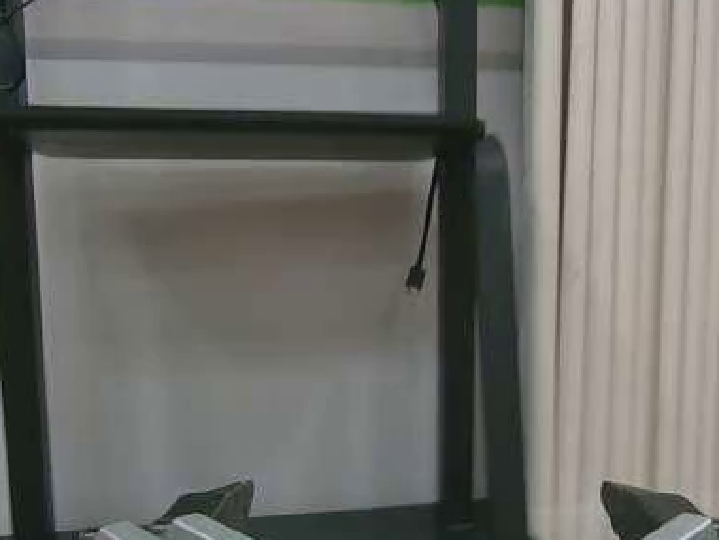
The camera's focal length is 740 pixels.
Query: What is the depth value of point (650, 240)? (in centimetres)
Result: 92.8 centimetres.
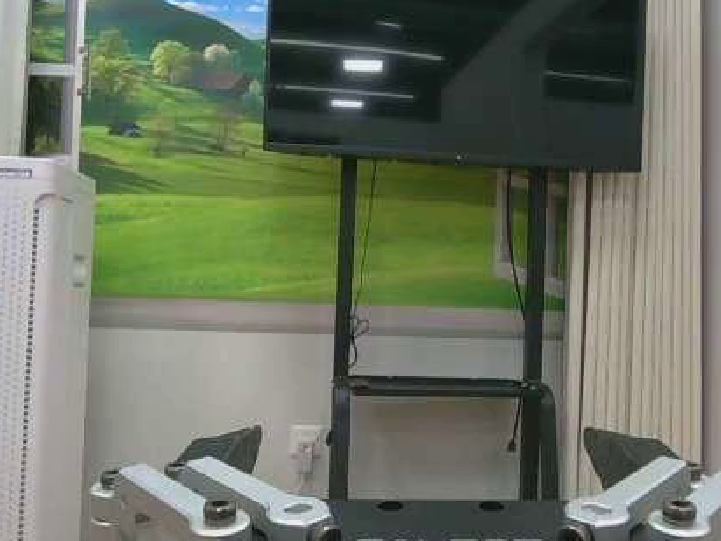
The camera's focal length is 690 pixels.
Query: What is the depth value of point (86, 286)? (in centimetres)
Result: 161.6 centimetres.
